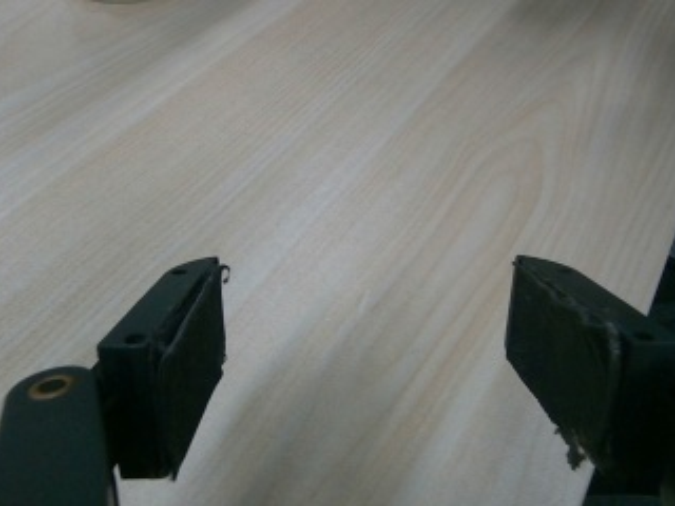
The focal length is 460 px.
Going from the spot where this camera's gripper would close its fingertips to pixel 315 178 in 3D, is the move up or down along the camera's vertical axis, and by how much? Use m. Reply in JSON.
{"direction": "up", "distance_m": 0.033}

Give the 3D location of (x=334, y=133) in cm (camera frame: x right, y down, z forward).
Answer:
(-0.1, -4.6, 17.5)

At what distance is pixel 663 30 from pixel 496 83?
11.3 cm

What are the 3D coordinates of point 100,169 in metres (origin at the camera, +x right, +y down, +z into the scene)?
(-0.082, -0.029, 0.155)

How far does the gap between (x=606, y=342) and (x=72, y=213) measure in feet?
0.490

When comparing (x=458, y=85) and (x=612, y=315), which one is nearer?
(x=612, y=315)

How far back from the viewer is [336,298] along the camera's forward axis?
0.139 meters

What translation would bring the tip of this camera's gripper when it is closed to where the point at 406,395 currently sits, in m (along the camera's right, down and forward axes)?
(0.010, 0.033, 0.014)

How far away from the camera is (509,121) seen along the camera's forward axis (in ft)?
0.623

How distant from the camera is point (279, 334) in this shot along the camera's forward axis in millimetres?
131

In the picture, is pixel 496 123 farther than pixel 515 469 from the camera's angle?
Yes

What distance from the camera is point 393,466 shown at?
11.7cm

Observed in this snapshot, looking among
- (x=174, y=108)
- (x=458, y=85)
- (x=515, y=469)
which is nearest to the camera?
(x=515, y=469)

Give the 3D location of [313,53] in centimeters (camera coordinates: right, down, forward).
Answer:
(-1.1, -8.7, 19.9)

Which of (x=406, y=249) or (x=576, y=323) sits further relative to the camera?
(x=406, y=249)

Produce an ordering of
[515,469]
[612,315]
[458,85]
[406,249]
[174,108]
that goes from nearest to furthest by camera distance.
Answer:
[612,315]
[515,469]
[406,249]
[174,108]
[458,85]

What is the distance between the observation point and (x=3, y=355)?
0.120 m

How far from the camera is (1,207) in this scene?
0.470 feet

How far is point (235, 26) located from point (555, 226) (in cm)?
15.9

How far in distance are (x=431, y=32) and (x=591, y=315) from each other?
18.2 centimetres

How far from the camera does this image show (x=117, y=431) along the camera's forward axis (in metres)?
0.063

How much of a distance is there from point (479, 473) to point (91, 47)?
0.210m

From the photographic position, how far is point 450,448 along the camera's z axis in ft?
0.396

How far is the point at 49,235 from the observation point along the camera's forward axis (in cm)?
14.0

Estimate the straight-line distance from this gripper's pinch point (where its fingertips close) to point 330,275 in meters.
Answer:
0.032

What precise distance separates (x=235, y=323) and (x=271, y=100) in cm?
9.6

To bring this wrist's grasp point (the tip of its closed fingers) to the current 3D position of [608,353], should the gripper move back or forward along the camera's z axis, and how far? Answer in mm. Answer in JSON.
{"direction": "back", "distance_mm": 45}
